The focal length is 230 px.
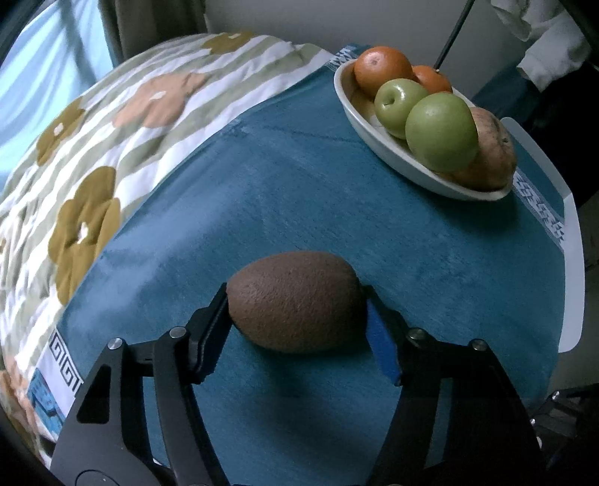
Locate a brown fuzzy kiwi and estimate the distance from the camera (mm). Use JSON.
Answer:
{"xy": [295, 301], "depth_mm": 90}

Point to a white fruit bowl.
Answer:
(359, 111)

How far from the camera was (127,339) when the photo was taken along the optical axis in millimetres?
100

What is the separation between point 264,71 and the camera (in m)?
0.52

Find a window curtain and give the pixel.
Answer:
(149,26)

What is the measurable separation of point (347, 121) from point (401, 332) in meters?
0.18

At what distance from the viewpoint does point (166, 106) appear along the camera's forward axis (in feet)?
1.48

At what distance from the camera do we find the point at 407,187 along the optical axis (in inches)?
6.29

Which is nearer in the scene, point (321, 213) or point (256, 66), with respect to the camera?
point (321, 213)

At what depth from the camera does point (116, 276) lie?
0.12 metres

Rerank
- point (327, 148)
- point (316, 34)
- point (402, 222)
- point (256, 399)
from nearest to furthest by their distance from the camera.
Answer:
point (256, 399) → point (402, 222) → point (327, 148) → point (316, 34)

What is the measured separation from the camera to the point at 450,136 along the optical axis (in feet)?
0.33

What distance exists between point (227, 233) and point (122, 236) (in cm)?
8.1

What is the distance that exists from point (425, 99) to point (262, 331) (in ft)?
0.51

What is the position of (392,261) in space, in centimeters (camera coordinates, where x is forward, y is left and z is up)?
(13.5, -5.9, -2.1)

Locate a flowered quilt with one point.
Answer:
[93, 157]

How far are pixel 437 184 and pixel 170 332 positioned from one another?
168mm

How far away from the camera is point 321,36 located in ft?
2.20

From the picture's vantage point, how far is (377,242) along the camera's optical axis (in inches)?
5.50

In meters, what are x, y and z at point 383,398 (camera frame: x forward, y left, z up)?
(0.099, -0.049, -0.098)

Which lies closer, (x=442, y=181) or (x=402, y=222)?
(x=442, y=181)

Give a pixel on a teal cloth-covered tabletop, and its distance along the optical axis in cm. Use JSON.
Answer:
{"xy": [299, 194], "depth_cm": 15.0}
